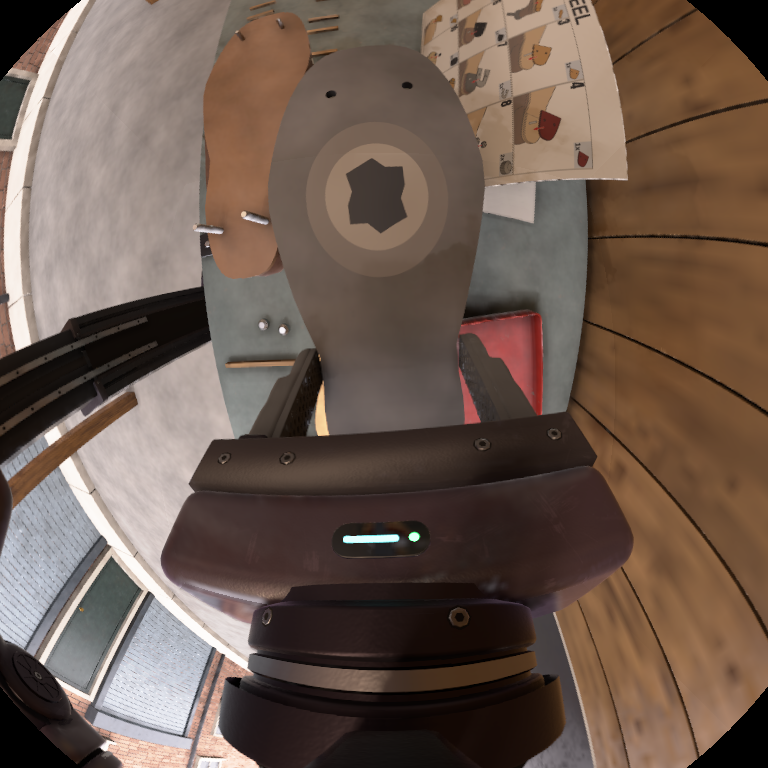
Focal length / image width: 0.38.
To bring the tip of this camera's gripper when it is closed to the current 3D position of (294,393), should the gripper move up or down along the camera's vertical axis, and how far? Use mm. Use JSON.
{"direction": "down", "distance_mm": 20}

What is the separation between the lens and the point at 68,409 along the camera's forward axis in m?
0.269

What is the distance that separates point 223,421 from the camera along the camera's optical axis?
1421 millimetres

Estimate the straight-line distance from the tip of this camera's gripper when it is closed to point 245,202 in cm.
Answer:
17.2

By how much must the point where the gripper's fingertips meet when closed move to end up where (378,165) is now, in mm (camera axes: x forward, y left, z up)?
(-47, 6, 91)

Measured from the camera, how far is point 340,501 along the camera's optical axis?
0.198 feet

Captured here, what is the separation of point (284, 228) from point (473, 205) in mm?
96

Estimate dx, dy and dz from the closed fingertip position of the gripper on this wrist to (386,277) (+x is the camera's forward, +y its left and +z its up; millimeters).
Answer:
(-24, 2, 37)

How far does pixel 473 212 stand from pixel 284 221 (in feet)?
0.312

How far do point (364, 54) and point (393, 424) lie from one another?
0.220 m

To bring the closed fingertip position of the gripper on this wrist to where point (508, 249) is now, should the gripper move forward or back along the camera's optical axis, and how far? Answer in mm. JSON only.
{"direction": "forward", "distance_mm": 228}

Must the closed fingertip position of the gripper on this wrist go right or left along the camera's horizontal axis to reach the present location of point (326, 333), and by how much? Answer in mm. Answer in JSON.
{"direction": "left", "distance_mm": 33}

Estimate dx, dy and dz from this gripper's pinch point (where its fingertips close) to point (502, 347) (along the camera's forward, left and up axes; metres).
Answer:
(0.285, -0.189, 0.043)

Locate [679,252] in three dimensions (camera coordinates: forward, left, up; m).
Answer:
(0.195, -0.348, 0.155)

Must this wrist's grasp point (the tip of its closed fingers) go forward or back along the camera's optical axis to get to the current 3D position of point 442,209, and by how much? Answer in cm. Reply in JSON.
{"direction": "back", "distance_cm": 3.9}

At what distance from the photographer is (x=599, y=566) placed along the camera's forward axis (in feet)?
0.127

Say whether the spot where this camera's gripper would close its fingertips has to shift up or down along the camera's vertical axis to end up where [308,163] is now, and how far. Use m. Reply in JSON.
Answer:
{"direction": "up", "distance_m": 0.095}

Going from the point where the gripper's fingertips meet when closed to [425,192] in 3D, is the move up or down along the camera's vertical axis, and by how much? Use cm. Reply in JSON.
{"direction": "up", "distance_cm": 7.7}

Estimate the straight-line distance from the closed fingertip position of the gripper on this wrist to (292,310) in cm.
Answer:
33.0

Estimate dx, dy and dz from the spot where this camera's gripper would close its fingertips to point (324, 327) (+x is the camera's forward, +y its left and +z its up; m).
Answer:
(-0.013, 0.034, 0.014)
